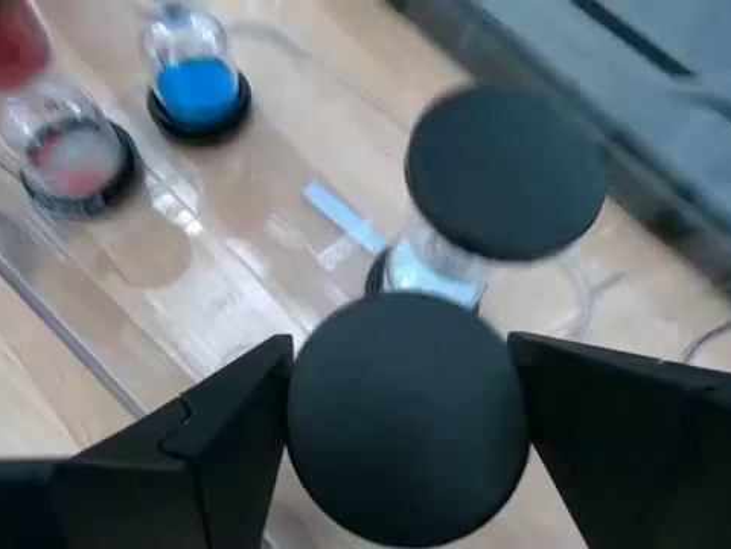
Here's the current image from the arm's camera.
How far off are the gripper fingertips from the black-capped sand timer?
About 2.7 cm
